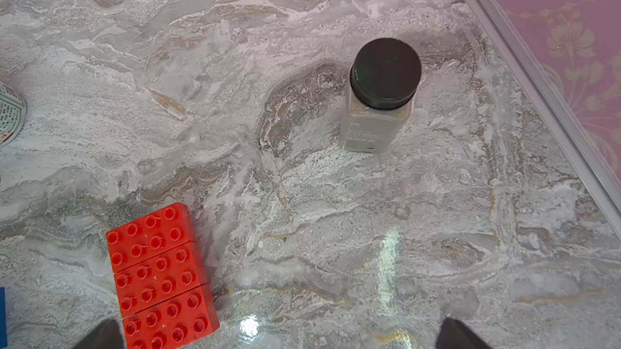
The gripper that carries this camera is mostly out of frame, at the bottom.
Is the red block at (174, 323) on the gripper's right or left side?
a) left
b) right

a) left

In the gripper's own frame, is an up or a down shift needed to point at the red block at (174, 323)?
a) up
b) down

b) down

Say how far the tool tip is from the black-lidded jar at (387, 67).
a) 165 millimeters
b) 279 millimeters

a) 165 millimeters

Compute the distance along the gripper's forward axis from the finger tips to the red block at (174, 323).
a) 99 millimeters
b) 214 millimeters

a) 99 millimeters

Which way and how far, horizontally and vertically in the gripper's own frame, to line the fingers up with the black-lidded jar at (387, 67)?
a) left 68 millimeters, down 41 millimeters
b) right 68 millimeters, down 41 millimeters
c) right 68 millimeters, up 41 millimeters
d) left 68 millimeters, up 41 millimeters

c) right 68 millimeters, up 41 millimeters

